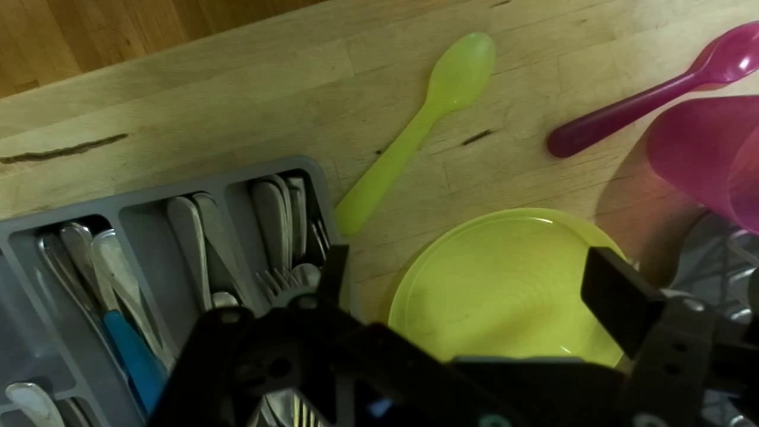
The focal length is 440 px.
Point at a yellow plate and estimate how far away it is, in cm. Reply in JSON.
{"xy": [498, 284], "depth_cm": 33.1}
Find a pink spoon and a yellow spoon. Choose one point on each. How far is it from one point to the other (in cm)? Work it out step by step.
Pink spoon: at (628, 115), depth ~ 29.0 cm
Yellow spoon: at (409, 142), depth ~ 28.9 cm
Gap in the image plane ~ 14.7 cm
Depth gap = 29.0 - 28.9 = 0.1 cm
Straight-line distance = sqrt(gap in the image plane**2 + depth gap**2) = sqrt(14.7**2 + 0.1**2) = 14.7 cm
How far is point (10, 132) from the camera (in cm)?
27.3
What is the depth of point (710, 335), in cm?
9.9
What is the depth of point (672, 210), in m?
0.319
